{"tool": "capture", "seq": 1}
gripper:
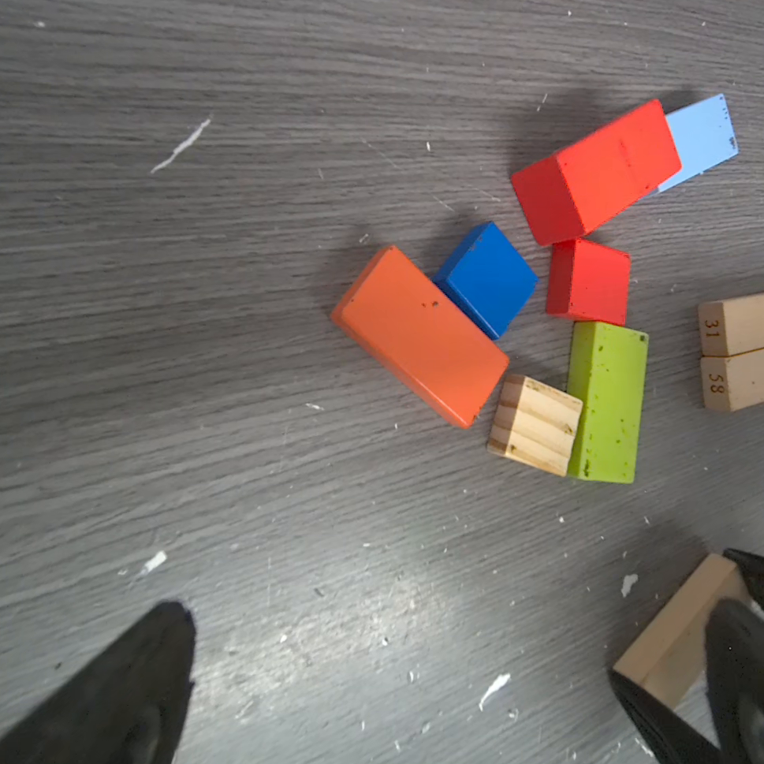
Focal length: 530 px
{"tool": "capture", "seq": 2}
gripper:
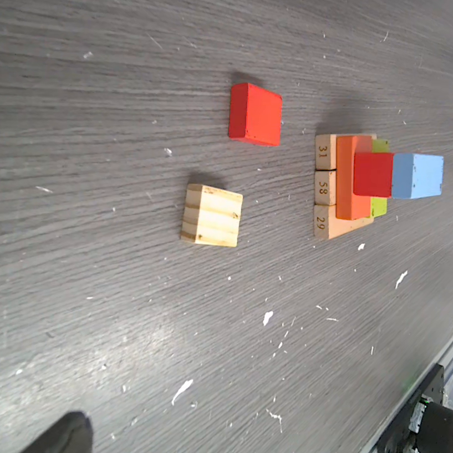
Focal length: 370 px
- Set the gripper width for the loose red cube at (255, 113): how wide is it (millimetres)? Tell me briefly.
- Around 32 millimetres across.
